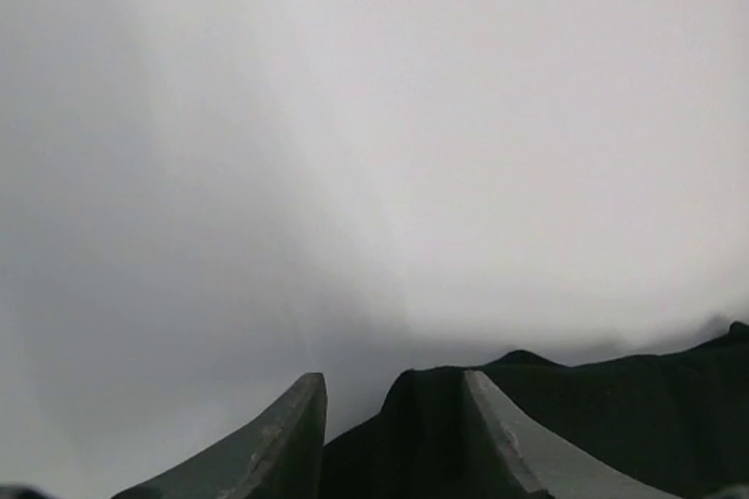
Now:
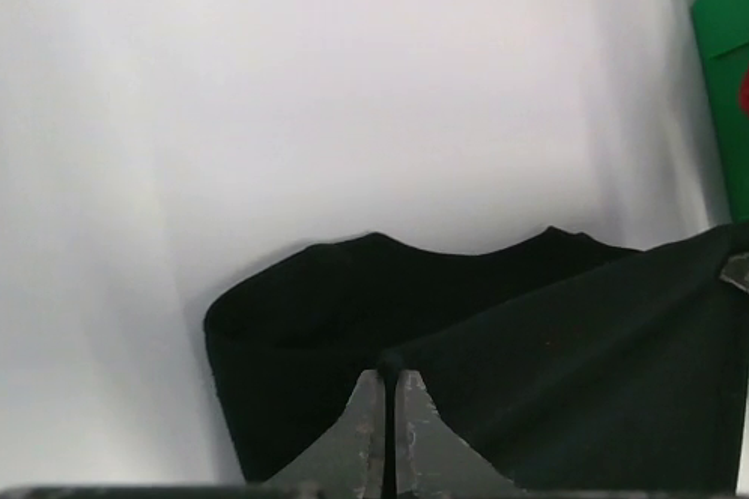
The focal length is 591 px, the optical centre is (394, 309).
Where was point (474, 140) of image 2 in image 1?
[644, 212]
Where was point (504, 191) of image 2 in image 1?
[678, 278]
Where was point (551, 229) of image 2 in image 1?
[735, 325]
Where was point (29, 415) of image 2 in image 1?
out of view
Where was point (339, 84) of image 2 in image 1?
[476, 155]
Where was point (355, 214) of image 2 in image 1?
[491, 334]
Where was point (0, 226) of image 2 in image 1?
[8, 418]
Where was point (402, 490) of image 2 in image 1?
on the gripper
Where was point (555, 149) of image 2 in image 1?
[742, 212]
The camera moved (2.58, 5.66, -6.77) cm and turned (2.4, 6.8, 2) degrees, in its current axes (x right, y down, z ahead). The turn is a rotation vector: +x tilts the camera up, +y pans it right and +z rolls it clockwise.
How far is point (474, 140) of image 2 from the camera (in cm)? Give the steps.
In image 1: (644, 212)
Lens distortion: small
Corrected for the turn = (644, 212) rotated by (-2.4, -6.8, -2) degrees = (561, 234)
Parallax in y = 234 − 140 = 94 px
Pixels from centre = 234 − 309 = -75 px
Depth = (focal length × move down − pixels from centre × move ahead) ÷ parallax = (591 × 5.66 − (-75) × (-6.77)) ÷ 94 = (3345.06 − 507.75) ÷ 94 = 2837.31 ÷ 94 = 30.2 cm
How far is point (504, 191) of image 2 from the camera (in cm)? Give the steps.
In image 1: (678, 278)
Lens distortion: small
Corrected for the turn = (678, 278) rotated by (-2.4, -6.8, -2) degrees = (595, 295)
Parallax in y = 295 − 191 = 104 px
Pixels from centre = 295 − 309 = -14 px
Depth = (focal length × move down − pixels from centre × move ahead) ÷ parallax = (591 × 5.66 − (-14) × (-6.77)) ÷ 104 = (3345.06 − 94.78) ÷ 104 = 3250.28 ÷ 104 = 31.3 cm
